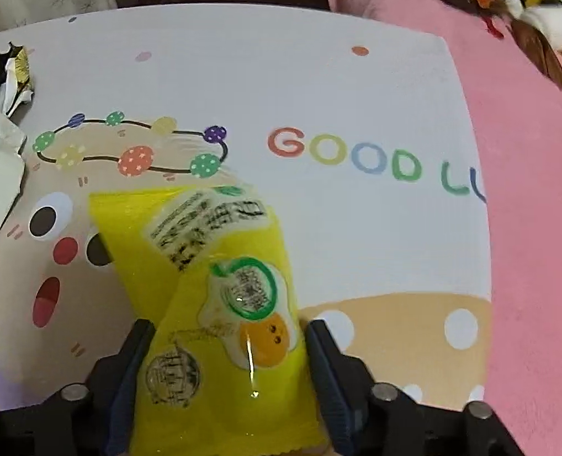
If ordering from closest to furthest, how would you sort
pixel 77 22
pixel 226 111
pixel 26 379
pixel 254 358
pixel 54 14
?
1. pixel 254 358
2. pixel 26 379
3. pixel 226 111
4. pixel 77 22
5. pixel 54 14

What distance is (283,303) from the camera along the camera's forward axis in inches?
4.05

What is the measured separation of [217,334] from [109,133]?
15.7cm

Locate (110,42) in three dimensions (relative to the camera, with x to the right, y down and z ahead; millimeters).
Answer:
(-141, -163, 234)

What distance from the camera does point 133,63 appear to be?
0.218 meters

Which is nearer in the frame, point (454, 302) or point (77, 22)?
point (454, 302)

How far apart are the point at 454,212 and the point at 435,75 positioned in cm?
12.6

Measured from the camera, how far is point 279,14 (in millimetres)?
254

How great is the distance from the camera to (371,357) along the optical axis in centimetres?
13.4

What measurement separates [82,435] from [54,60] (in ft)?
0.999

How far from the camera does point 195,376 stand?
89 millimetres

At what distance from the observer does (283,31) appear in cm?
24.1

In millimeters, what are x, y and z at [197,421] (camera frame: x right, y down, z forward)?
(-23, 57, 85)

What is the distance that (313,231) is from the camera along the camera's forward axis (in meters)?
0.162

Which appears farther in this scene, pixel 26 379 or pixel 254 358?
pixel 26 379

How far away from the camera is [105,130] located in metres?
0.186

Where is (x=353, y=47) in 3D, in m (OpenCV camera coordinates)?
(0.061, -0.142, 0.236)

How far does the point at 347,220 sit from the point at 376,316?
49mm

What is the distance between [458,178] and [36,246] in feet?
0.802

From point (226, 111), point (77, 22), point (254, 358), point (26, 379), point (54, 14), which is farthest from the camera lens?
point (54, 14)

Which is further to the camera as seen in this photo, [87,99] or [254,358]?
[87,99]

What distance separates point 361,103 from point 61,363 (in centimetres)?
22.6

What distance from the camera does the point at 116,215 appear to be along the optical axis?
121mm
